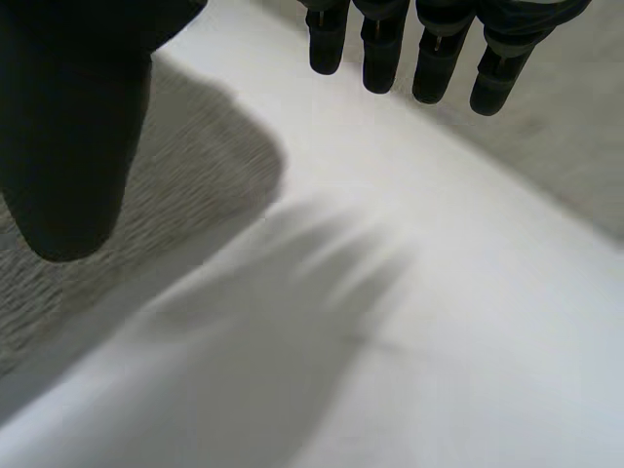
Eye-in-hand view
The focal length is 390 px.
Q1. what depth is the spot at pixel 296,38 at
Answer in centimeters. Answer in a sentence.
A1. From where the picture was taken, the spot at pixel 296,38 is about 68.7 cm away.

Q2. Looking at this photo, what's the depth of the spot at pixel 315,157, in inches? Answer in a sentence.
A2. In camera coordinates, the spot at pixel 315,157 has a depth of 13.7 in.

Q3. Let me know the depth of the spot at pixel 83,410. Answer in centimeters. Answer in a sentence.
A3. Seen from the camera, the spot at pixel 83,410 lies at a depth of 13.3 cm.

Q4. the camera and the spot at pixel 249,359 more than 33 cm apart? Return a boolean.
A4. false

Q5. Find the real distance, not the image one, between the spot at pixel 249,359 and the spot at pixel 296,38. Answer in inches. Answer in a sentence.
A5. The distance from the spot at pixel 249,359 to the spot at pixel 296,38 is 25.8 in.

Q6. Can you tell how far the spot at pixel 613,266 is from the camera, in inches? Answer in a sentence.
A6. The spot at pixel 613,266 lies at roughly 18.9 in from the camera.

